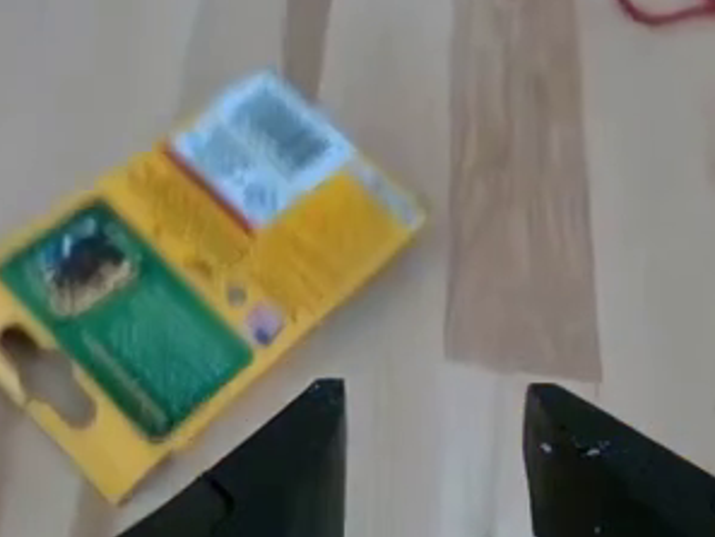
Q: What's the overall length of the yellow-and-green card box at (188,263)? Report lengths in m.
A: 0.113
